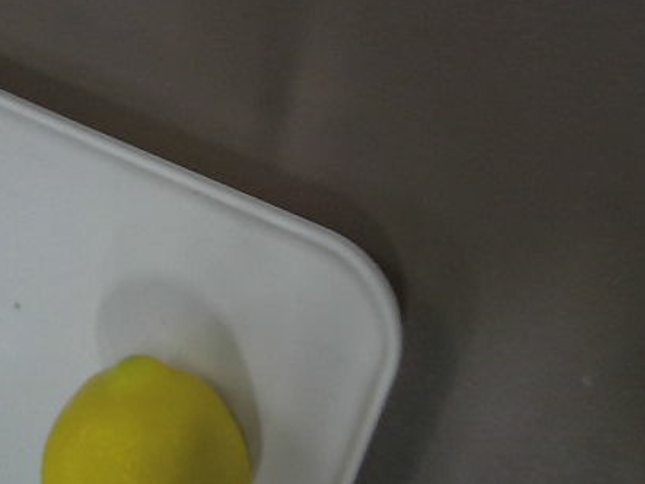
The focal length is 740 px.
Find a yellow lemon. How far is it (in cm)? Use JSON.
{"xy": [145, 468], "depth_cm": 22.3}
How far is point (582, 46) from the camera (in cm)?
18.9
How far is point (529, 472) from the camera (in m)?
0.230
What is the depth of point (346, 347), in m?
0.239
